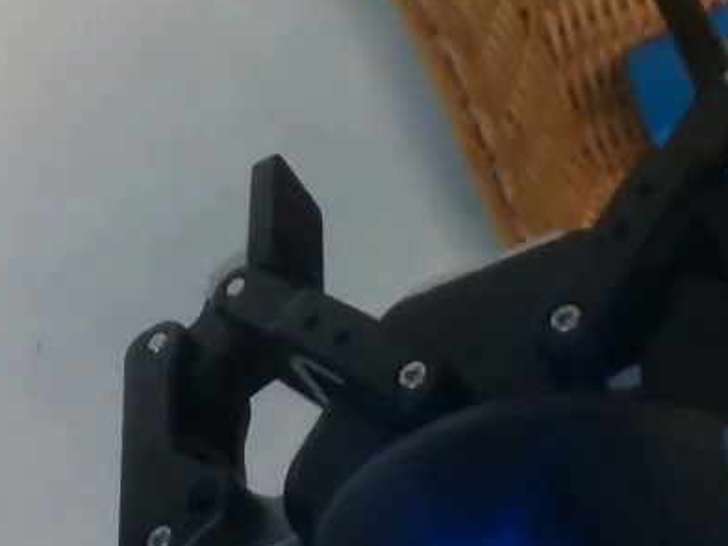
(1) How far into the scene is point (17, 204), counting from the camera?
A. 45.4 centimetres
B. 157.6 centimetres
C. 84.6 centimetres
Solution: A
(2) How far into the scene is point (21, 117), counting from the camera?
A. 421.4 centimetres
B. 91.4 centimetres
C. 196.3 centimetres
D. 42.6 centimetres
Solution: D
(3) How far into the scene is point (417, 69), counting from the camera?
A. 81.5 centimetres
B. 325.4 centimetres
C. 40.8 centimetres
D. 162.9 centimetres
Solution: C
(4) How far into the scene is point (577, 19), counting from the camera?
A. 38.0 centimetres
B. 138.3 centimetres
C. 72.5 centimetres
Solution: A
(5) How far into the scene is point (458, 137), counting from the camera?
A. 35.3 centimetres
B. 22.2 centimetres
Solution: A
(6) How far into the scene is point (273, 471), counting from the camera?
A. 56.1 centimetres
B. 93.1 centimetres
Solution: A
